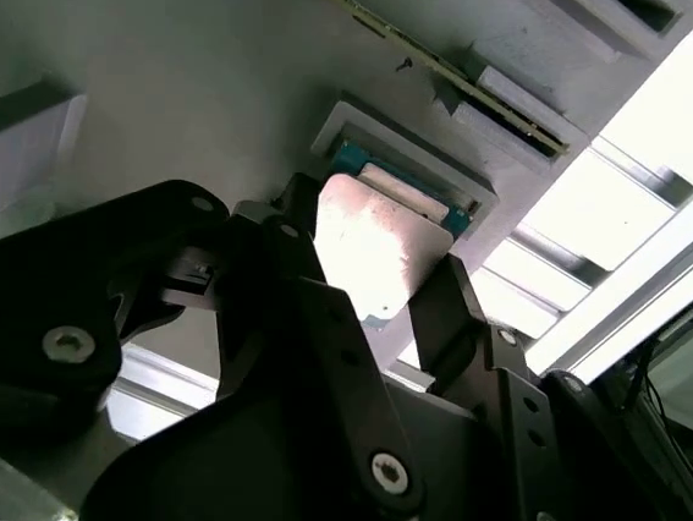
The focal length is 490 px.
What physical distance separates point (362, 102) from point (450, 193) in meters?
0.04

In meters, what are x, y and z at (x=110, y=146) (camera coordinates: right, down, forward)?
(-0.077, -0.037, 0.157)

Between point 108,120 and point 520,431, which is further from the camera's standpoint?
point 108,120

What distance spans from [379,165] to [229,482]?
0.323 ft

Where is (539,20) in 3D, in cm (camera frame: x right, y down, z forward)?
(5.3, -6.6, 13.4)

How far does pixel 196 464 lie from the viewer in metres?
0.06

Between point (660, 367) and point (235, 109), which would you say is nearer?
point (235, 109)

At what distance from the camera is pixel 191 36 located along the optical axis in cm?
13.8

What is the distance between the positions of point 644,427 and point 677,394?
12.20 inches

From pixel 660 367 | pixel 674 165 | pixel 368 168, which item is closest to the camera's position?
pixel 368 168

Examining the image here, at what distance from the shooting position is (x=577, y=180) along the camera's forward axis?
16.4 cm

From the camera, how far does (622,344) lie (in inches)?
7.91

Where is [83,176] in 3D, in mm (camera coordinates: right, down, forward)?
(-90, -29, 163)

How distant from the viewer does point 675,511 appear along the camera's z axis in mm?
84

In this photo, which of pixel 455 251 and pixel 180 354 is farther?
pixel 180 354

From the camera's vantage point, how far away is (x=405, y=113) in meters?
0.15

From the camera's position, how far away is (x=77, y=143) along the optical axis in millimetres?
157

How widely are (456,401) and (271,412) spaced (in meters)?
0.05

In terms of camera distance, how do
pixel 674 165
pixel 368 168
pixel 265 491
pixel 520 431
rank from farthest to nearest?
1. pixel 674 165
2. pixel 368 168
3. pixel 520 431
4. pixel 265 491

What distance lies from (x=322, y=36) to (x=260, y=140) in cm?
3.7

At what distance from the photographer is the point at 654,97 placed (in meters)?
0.15

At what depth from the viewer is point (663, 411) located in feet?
3.81

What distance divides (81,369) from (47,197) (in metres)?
0.13
